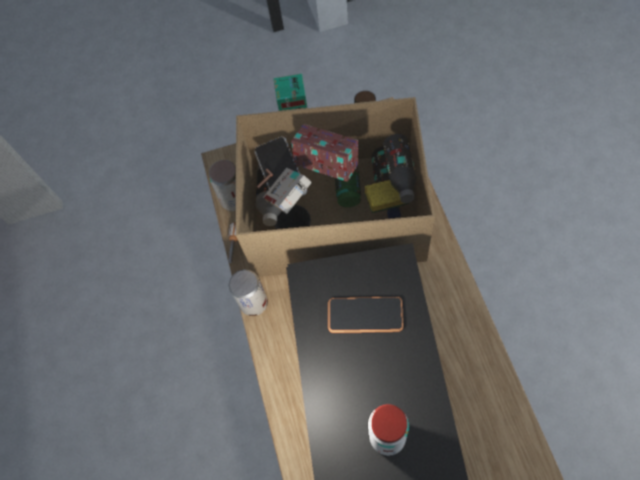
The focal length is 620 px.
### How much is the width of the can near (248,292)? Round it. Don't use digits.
six centimetres

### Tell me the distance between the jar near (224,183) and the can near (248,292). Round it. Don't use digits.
twenty-seven centimetres

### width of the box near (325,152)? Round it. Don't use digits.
nine centimetres

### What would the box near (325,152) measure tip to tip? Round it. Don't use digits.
fifteen centimetres

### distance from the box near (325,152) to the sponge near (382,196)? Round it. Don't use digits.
sixteen centimetres

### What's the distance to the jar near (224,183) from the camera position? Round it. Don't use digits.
one hundred forty-one centimetres

